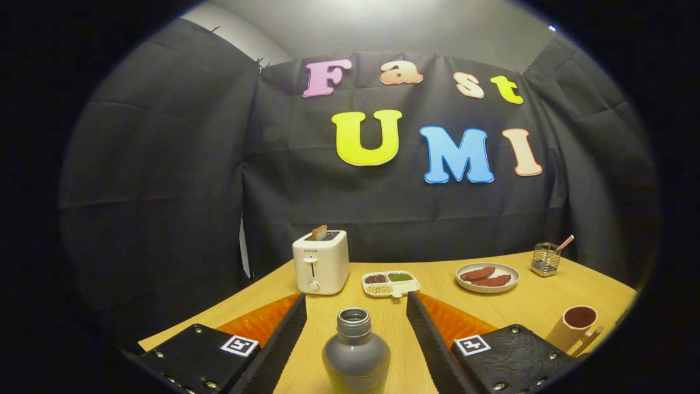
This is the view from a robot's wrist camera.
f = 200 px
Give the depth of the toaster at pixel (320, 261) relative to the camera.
456 mm
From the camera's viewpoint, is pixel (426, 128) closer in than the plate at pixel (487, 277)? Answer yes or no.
No
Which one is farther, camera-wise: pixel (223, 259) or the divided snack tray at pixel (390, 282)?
Pixel (223, 259)
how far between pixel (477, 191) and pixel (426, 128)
376 mm
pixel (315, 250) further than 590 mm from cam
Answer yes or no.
No
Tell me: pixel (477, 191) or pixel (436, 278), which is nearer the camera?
Pixel (436, 278)
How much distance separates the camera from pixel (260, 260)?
881 mm
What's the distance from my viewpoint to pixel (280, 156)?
873 mm
